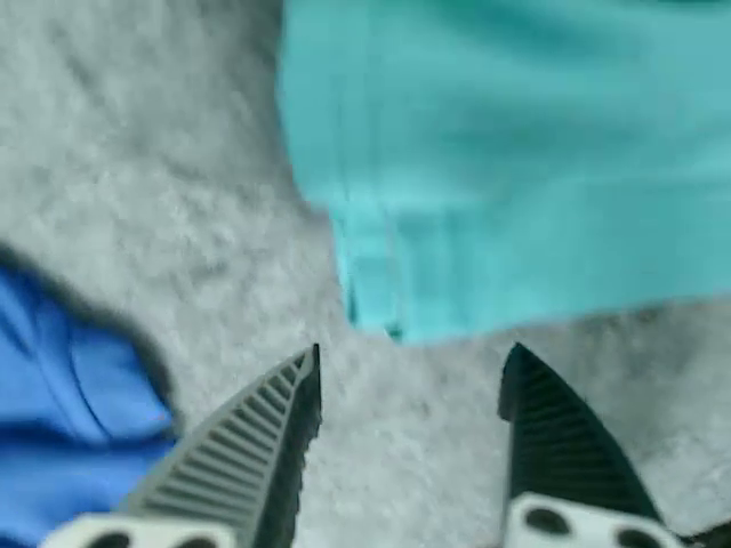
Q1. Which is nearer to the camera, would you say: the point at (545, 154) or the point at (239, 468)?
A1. point at (239, 468)

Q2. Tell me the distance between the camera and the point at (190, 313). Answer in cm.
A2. 15.9

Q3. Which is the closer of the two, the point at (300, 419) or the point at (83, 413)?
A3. point at (300, 419)

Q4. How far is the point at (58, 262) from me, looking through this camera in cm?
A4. 14.6

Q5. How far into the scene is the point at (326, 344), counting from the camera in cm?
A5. 17.1

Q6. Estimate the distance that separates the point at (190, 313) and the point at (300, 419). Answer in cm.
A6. 6.8

